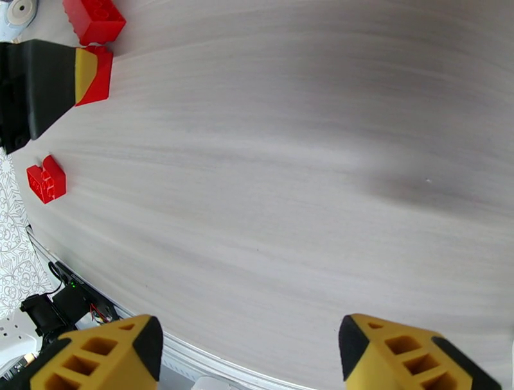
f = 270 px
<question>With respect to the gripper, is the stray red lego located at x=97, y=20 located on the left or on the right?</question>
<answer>Looks like left.</answer>
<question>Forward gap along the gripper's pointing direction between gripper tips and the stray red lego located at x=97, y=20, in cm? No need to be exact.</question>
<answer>10 cm along the approach axis.</answer>
